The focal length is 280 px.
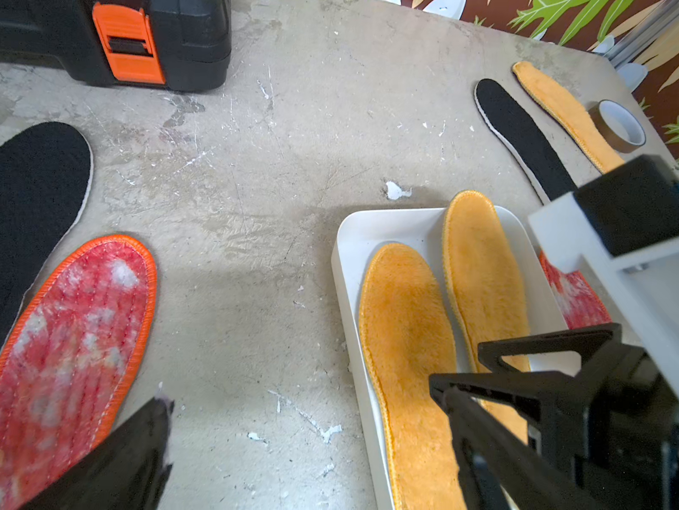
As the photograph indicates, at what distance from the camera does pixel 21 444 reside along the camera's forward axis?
14.2 centimetres

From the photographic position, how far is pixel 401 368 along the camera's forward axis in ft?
0.715

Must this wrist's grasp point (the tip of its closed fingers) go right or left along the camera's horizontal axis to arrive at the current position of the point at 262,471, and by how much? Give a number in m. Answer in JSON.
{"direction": "left", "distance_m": 0.041}

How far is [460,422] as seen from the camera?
0.310 ft

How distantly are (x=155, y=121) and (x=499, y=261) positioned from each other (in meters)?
0.327

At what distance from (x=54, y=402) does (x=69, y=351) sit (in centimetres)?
2.7

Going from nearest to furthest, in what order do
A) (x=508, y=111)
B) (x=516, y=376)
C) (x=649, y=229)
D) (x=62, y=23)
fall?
(x=649, y=229)
(x=516, y=376)
(x=62, y=23)
(x=508, y=111)

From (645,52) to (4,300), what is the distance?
3.360 ft

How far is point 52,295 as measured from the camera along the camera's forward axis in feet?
0.552

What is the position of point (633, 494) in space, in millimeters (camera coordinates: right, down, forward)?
(97, 75, 106)

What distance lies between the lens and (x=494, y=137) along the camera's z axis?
0.392 metres

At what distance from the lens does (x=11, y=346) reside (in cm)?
15.2

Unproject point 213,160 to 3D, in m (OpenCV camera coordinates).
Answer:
(-0.115, -0.080, 0.246)

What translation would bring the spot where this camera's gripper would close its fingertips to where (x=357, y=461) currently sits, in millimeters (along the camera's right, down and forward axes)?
(20, 84, 106)

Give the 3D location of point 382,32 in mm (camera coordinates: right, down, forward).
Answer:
(58, -292, 403)

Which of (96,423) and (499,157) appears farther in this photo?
(499,157)

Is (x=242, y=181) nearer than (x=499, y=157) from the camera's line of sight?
Yes

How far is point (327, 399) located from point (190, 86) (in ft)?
0.885

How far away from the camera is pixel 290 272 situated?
0.233 meters

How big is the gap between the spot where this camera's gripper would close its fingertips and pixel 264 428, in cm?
11.9

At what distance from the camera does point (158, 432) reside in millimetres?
85

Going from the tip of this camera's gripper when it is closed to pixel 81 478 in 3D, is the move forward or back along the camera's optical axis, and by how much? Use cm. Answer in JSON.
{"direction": "back", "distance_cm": 3.8}

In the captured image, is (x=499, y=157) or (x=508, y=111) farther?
(x=508, y=111)

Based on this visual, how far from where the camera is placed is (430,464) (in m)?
0.199

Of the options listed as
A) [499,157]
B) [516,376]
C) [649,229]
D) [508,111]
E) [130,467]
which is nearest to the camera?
[130,467]

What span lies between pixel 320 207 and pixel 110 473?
223 mm

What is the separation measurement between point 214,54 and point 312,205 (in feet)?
0.458
